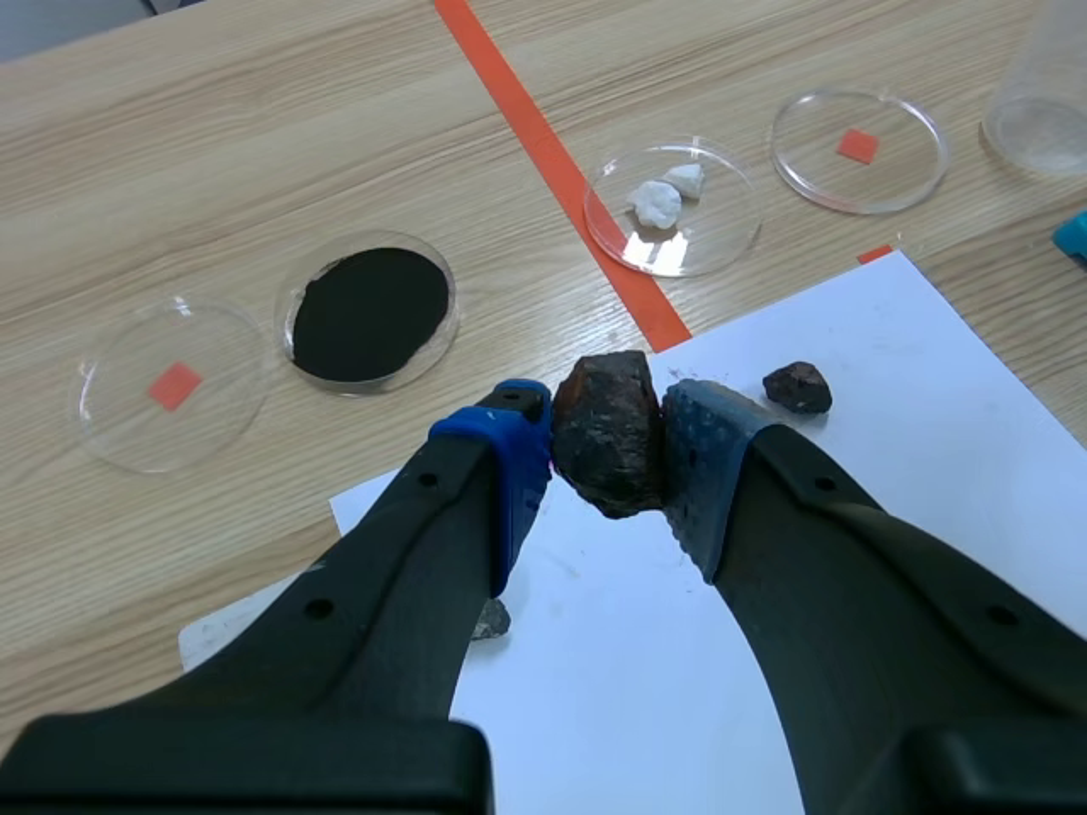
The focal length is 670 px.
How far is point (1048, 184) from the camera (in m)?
0.350
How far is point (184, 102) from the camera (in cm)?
41.1
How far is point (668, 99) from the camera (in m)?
0.391
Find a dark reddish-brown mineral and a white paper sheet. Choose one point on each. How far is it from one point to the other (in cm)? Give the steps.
Dark reddish-brown mineral: at (605, 425), depth ~ 13.4 cm
White paper sheet: at (620, 700), depth ~ 24.5 cm
Difference across the image ~ 10.3 cm
Depth difference = 24.5 - 13.4 = 11.1 cm
Distance = sqrt(difference across the image**2 + depth difference**2) = sqrt(10.3**2 + 11.1**2) = 15.1 cm
